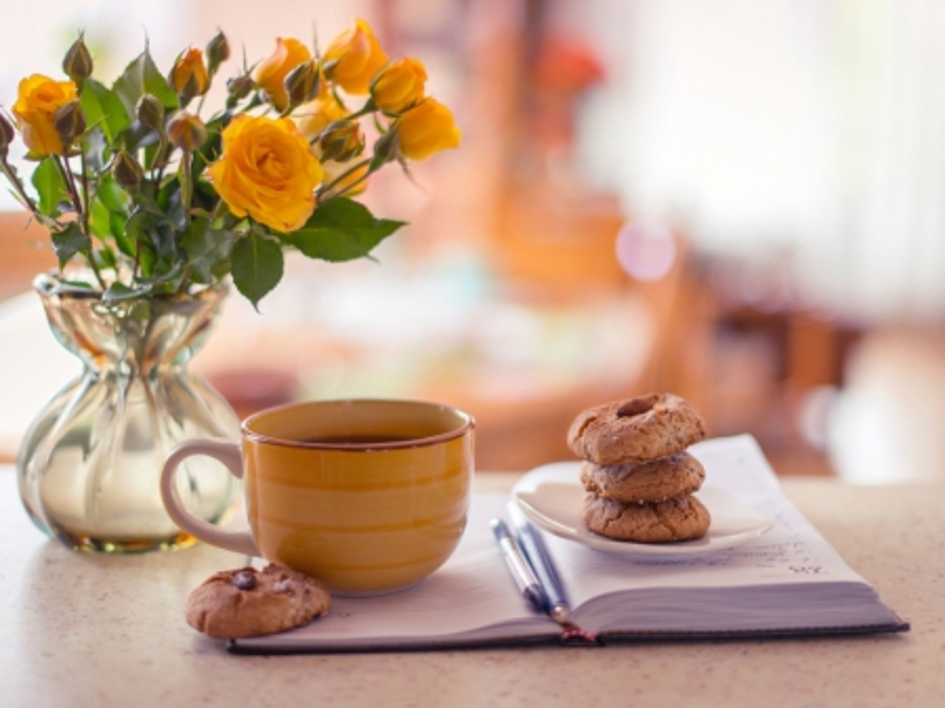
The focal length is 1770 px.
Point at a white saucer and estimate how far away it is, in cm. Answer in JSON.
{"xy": [565, 517], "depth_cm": 81.2}
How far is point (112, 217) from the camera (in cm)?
83.2
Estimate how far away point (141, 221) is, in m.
0.798
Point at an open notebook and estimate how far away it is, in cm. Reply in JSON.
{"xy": [620, 587], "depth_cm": 74.3}
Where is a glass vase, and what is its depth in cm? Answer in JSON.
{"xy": [124, 423], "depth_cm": 84.1}
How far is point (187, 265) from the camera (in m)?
0.793
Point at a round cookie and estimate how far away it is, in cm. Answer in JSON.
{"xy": [255, 601], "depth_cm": 72.6}
